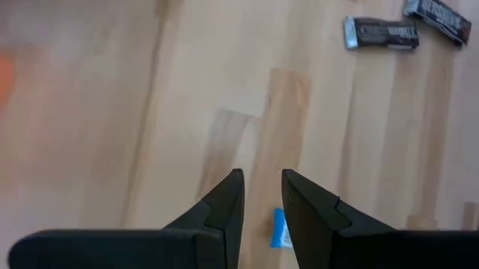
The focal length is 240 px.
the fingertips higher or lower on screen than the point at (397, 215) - Higher.
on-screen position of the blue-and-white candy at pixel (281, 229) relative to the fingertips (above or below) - Below.
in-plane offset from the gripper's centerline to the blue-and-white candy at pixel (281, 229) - Right 2.4 cm, then down 9.4 cm.
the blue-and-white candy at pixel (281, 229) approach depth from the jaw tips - 7.6 cm.
